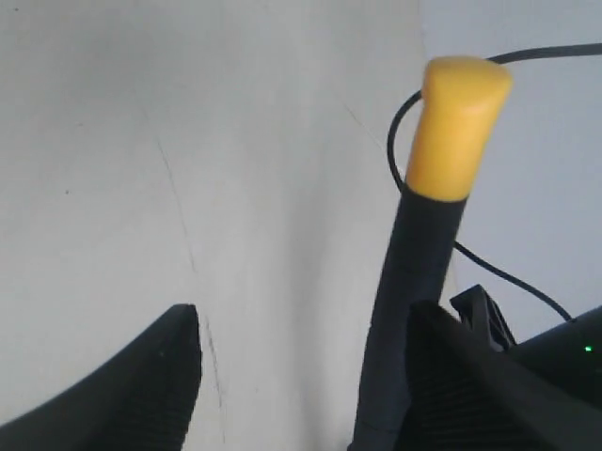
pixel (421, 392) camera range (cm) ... 11
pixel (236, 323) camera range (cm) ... 28
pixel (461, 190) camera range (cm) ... 12
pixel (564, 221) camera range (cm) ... 55
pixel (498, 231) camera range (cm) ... 60
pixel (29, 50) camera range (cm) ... 24
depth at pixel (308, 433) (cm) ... 30
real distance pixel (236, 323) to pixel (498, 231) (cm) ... 44
